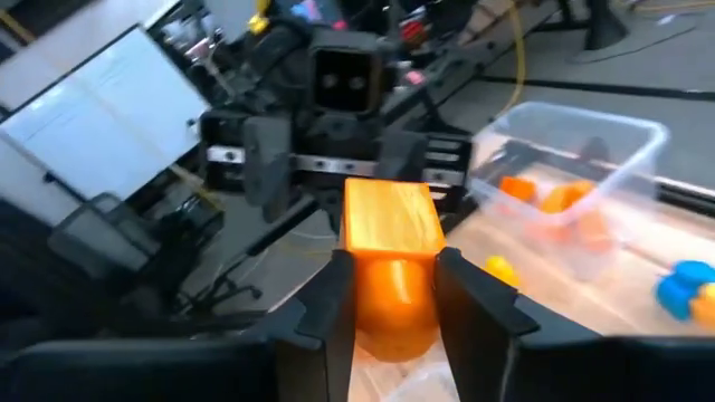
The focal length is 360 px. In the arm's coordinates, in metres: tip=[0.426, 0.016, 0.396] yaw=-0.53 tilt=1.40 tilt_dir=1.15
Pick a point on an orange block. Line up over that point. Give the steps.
Orange block: at (393, 236)
Going straight down, the gripper lands at: (400, 265)
Gap right in the picture ≈ 0.000 m
Gap up in the picture ≈ 0.012 m
Picture right, in the arm's axes = (cos(yaw), sin(yaw)) = (cos(-0.53), sin(-0.53)) = (0.863, -0.506)
Picture up, in the arm's axes = (-sin(yaw), cos(yaw)) = (0.506, 0.863)
Move = gap right · picture right + gap up · picture up = 0.000 · (0.863, -0.506) + 0.012 · (0.506, 0.863) = (0.006, 0.010) m
Goal = tip + move = (0.426, 0.016) + (0.006, 0.010) = (0.432, 0.026) m
Length of the move = √(0.006² + 0.010²) = 0.012 m
Already lined up (within 0.02 m)? 0.012 < 0.02, so yes
